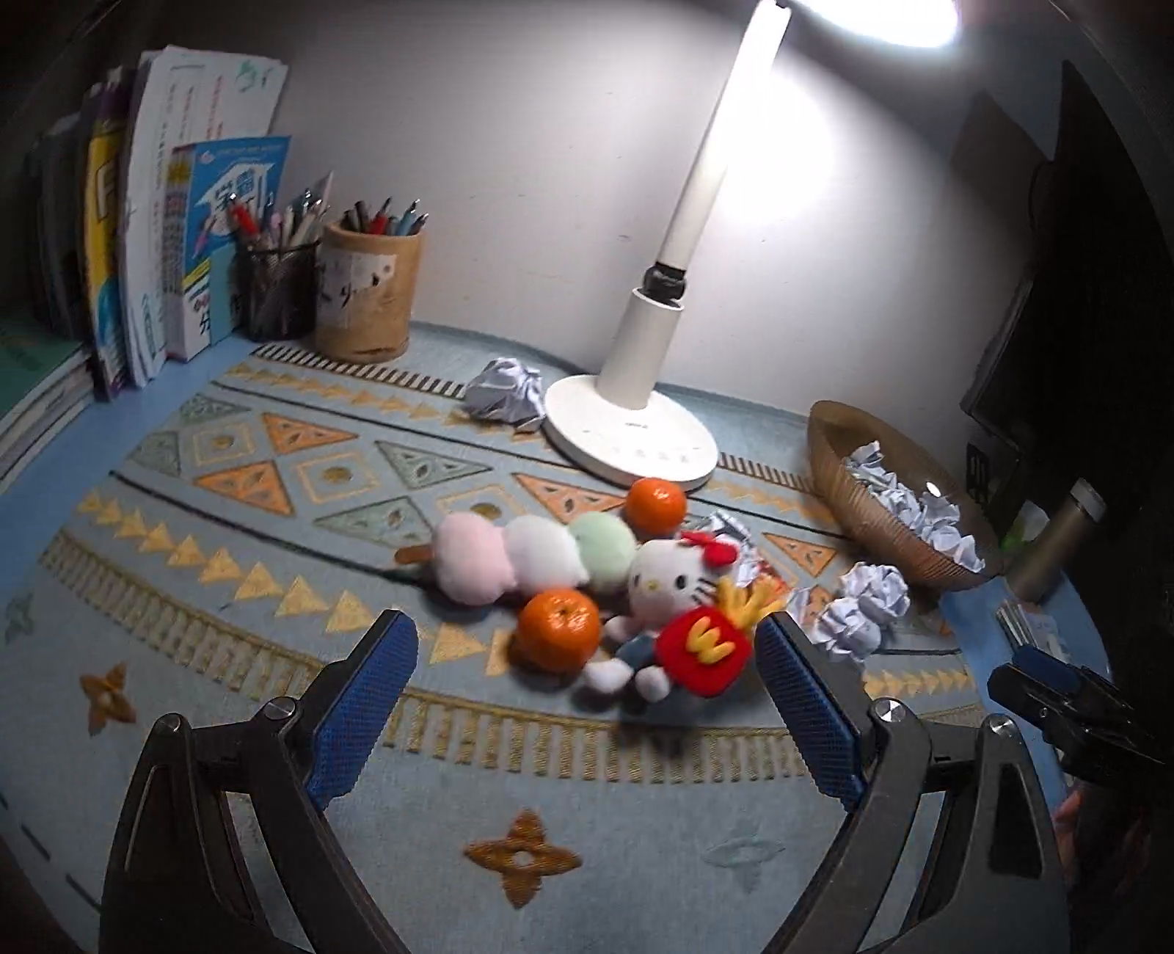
[request] If this photo were turned upside down, which would then appear lower in it: the pink-white-green dango plush @ (529, 558) or the paper ball?
[reply] the paper ball
[request] If the gripper always grabs whichever remaining object is closest to the camera, would it grab the white cat plush @ (661, 595) later than the paper ball?
[reply] no
[request] A laser rangefinder at the camera fires one pulse that strikes both the white cat plush @ (661, 595) and the white desk lamp. Does the reflection off the white cat plush @ (661, 595) come back earlier?
[reply] yes
